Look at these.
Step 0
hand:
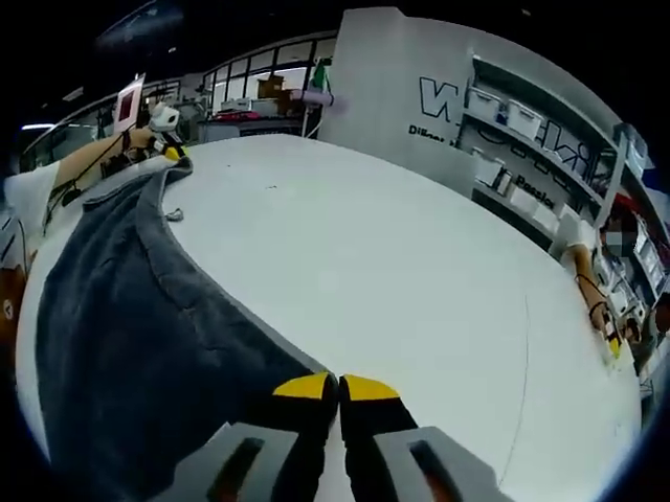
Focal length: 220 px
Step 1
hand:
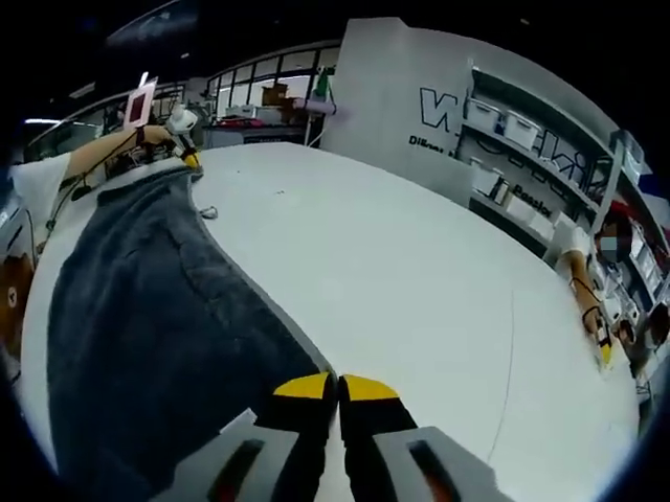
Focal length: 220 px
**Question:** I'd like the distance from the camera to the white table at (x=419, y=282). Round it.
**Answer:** In this image, the depth of the white table at (x=419, y=282) is roughly 29 cm.

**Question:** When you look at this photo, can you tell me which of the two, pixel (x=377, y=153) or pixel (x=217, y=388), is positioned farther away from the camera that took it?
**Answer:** Of pixel (x=377, y=153) and pixel (x=217, y=388), the one sitting further away is pixel (x=377, y=153).

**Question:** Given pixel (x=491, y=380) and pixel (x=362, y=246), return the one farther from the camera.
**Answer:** When pixel (x=491, y=380) and pixel (x=362, y=246) are compared by camera distance, the farther is pixel (x=362, y=246).

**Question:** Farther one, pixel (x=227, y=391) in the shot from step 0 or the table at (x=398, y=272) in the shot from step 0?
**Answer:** Given pixel (x=227, y=391) in the shot from step 0 and the table at (x=398, y=272) in the shot from step 0, the farther one from the lens is the table at (x=398, y=272) in the shot from step 0.

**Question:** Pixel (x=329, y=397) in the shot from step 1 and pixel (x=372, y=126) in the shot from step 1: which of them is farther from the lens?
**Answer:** Out of pixel (x=329, y=397) in the shot from step 1 and pixel (x=372, y=126) in the shot from step 1, the one further from the camera is pixel (x=372, y=126) in the shot from step 1.

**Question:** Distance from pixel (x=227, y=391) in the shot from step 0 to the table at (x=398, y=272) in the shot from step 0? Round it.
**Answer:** The vector from the table at (x=398, y=272) in the shot from step 0 to pixel (x=227, y=391) in the shot from step 0 has a length of 23 cm.

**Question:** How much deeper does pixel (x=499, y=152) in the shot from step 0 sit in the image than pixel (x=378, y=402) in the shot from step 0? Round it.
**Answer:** Along the viewing axis, pixel (x=499, y=152) in the shot from step 0 lies beyond pixel (x=378, y=402) in the shot from step 0 by 150 cm.

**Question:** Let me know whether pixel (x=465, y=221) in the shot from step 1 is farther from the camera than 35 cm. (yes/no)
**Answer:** Yes.

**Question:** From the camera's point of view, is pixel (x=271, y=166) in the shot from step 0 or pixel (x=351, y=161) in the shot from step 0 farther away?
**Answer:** Comparing pixel (x=271, y=166) in the shot from step 0 and pixel (x=351, y=161) in the shot from step 0, the more distant object is pixel (x=351, y=161) in the shot from step 0.

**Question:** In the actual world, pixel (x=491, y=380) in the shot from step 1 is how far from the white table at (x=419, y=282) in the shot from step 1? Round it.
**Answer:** Measured in 3D, the distance from pixel (x=491, y=380) in the shot from step 1 to the white table at (x=419, y=282) in the shot from step 1 is 17 cm.

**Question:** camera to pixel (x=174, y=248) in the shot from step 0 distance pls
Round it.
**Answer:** The estimated depth of pixel (x=174, y=248) in the shot from step 0 from the camera is 22 cm.

